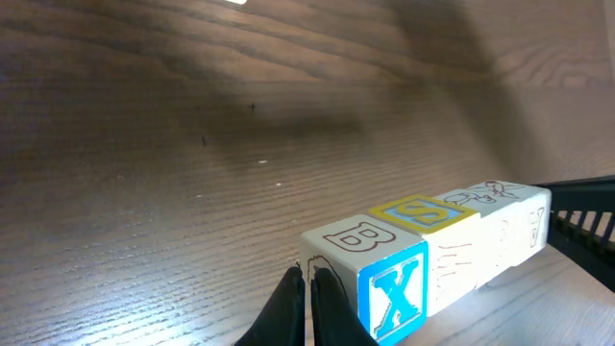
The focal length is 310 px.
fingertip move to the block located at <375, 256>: 1.9 centimetres right / 1.4 centimetres up / 0.3 centimetres back
